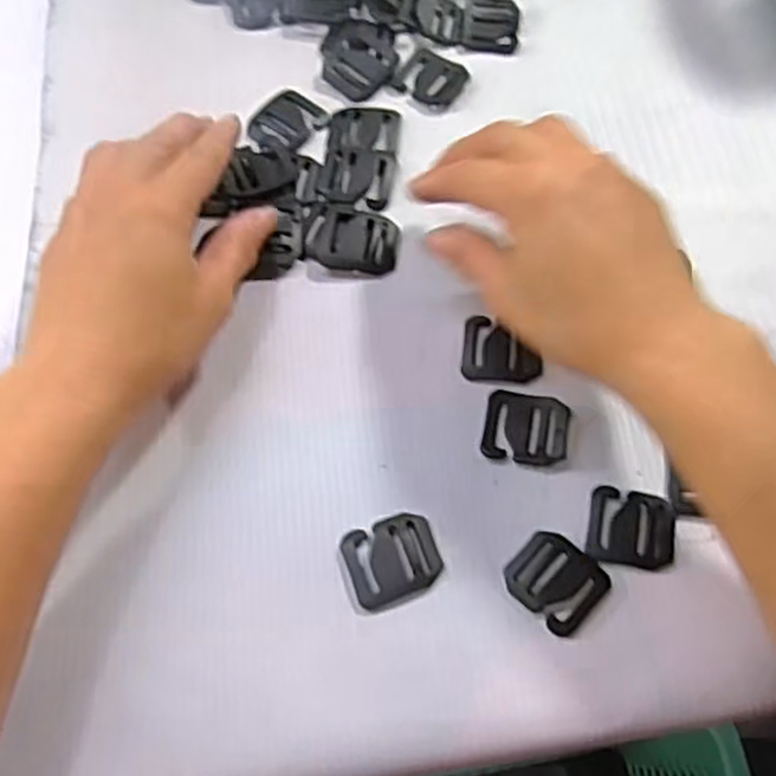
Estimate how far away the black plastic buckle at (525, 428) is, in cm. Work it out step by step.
Edge pixels: (484, 423), (568, 436)
Real size ≈ 3.5 cm
Apparent size = sqrt((568 - 484)^2 + (436 - 423)^2) = 85 px
Focal length ≈ 810 px
Depth = focal length * real size / apparent size = 810 * 3.5 / 85 = 33.4 cm
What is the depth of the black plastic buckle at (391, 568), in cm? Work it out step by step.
Edge pixels: (346, 582), (438, 548)
Real size ≈ 3.8 cm
Apparent size = sqrt((438 - 346)^2 + (582 - 548)^2) = 98 px
Depth = focal length * real size / apparent size = 810 * 3.8 / 98 = 31.4 cm
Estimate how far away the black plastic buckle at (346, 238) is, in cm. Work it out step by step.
Edge pixels: (306, 243), (399, 243)
Real size ≈ 4.2 cm
Apparent size = 399 - 306 = 93 px
Depth = focal length * real size / apparent size = 810 * 4.2 / 93 = 36.6 cm
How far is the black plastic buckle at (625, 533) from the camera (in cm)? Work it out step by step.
Edge pixels: (587, 528), (675, 528)
Real size ≈ 3.4 cm
Apparent size = 675 - 587 = 88 px
Depth = focal length * real size / apparent size = 810 * 3.4 / 88 = 31.3 cm
